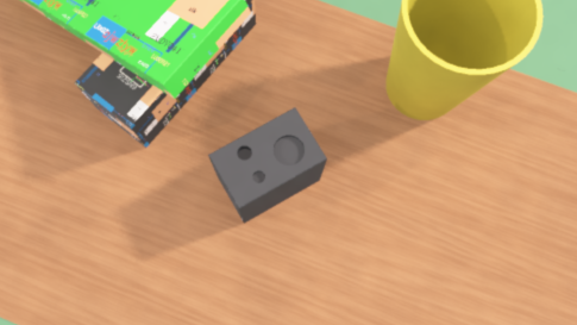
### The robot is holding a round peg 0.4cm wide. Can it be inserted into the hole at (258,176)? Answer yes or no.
yes

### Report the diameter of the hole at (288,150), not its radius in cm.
1.9cm

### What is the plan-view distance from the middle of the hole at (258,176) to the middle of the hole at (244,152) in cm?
1.8cm

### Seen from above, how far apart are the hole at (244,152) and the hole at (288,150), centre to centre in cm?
2.7cm

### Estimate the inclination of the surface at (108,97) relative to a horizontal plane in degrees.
0°

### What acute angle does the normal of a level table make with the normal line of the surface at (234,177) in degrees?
0°

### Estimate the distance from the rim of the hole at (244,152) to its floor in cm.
0.7cm

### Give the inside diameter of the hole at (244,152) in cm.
0.9cm

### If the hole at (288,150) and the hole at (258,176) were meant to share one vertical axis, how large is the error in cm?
2.5cm

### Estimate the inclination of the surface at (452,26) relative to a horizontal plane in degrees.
84°

